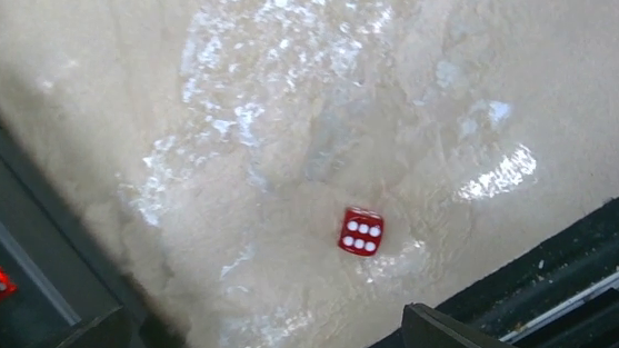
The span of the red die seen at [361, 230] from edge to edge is 1.7 centimeters.
